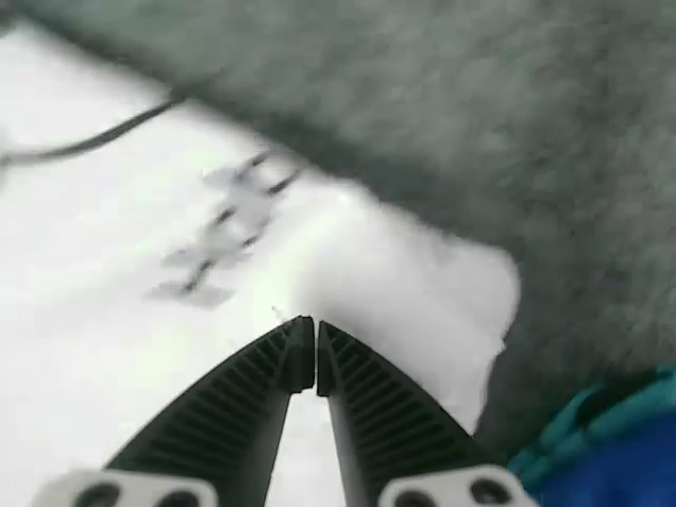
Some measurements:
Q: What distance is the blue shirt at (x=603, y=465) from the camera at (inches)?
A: Looks like 5.5 inches.
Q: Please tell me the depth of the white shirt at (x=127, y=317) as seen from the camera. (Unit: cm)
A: 14.6 centimeters.
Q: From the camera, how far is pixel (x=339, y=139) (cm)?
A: Roughly 14.6 centimeters.
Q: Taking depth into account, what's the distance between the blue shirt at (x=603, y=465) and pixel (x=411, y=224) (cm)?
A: About 9.1 centimeters.
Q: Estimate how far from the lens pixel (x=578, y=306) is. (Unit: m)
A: The camera is 0.166 meters from pixel (x=578, y=306).
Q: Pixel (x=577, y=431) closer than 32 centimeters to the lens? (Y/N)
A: Y
